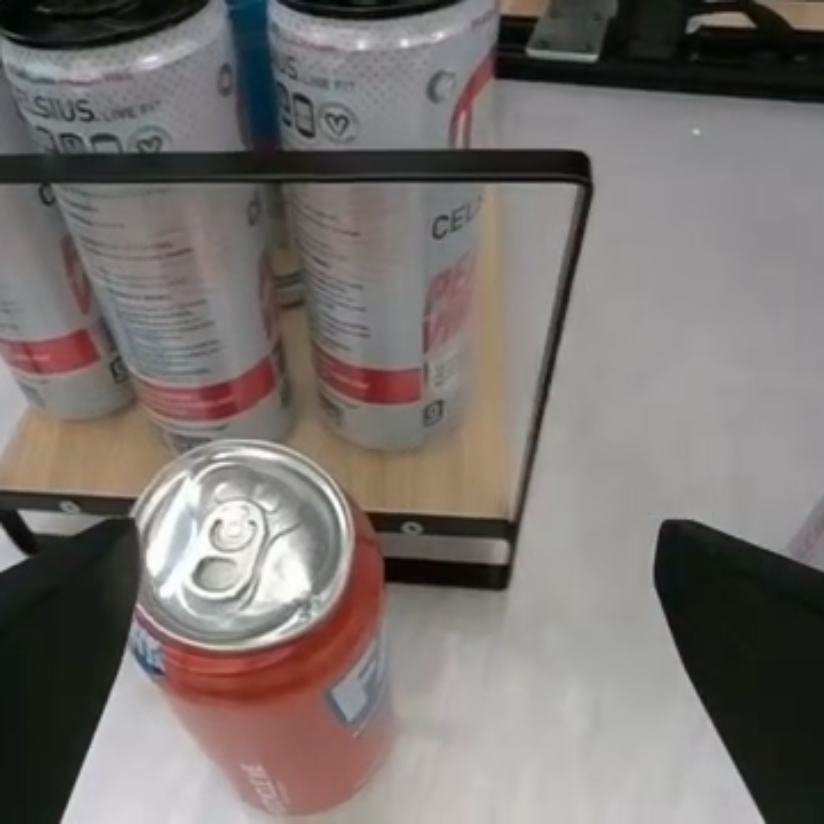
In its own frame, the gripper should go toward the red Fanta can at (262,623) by 23 mm to the left and 36 mm down.
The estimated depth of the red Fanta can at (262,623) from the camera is 153 mm.
